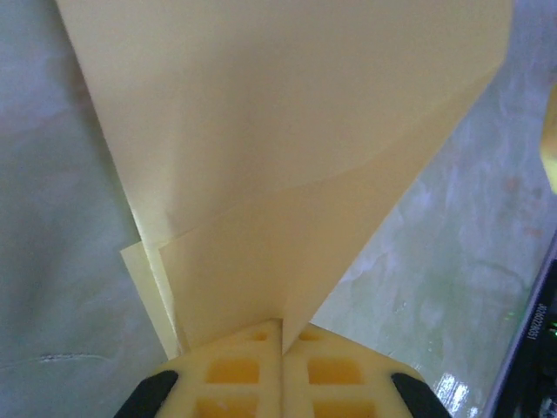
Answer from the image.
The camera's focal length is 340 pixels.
**Question:** Estimate the distance that separates the white serial code seen at x=536, y=323 and the point at x=234, y=381. (Unit: mm)
**Answer:** Approximately 321 mm.

**Question:** Please identify which of the point at x=451, y=340 and the white serial code seen at x=536, y=323 is nearest the camera.
**Answer:** The point at x=451, y=340.

**Question:** Which is closest to the camera between the point at x=483, y=137 and the point at x=352, y=13?
**Answer:** The point at x=352, y=13.

